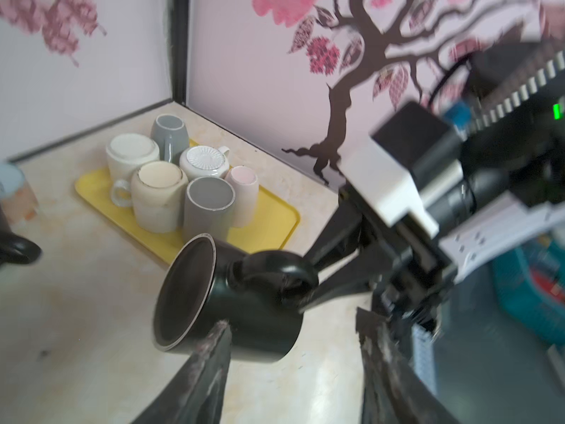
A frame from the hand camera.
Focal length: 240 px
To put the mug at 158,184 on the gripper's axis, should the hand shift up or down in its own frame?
down

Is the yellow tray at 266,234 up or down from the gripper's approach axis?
down

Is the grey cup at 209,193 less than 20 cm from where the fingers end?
no

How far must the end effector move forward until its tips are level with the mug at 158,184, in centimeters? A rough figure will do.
29

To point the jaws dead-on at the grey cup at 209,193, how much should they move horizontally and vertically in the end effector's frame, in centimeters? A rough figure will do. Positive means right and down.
-13, 7

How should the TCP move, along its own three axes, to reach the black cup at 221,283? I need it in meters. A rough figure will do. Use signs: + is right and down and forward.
-0.05, 0.03, 0.06

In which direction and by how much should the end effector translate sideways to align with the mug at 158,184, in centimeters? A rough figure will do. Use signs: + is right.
-21

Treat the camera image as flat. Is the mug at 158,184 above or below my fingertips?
above

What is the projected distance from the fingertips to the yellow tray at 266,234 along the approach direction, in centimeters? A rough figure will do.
36

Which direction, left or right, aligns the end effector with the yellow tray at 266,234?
left

